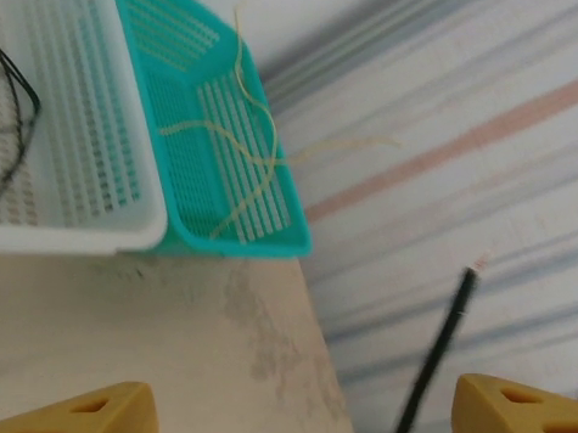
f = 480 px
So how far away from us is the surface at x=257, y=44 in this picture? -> Estimated at 88.6 centimeters.
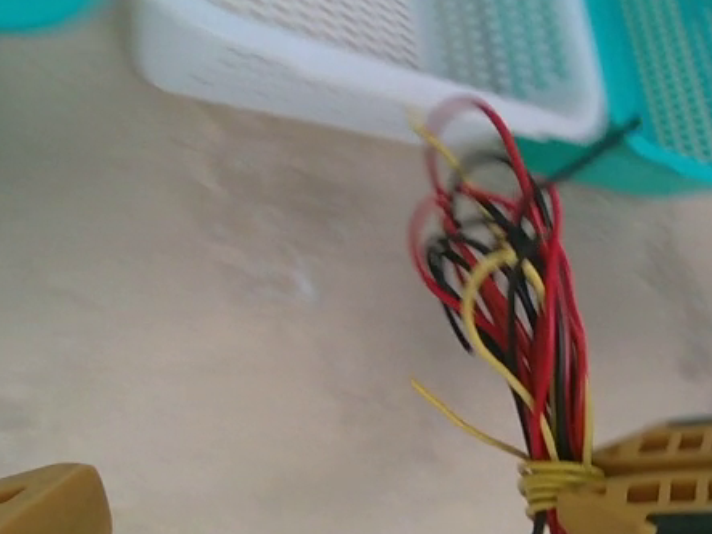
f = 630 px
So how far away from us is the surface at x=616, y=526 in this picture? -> Estimated at 18.4 centimeters.
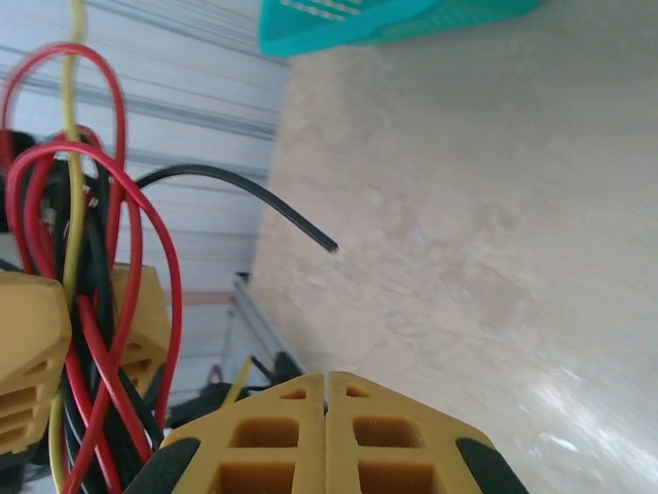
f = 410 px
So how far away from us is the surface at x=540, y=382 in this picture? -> Estimated at 24.5 centimeters.
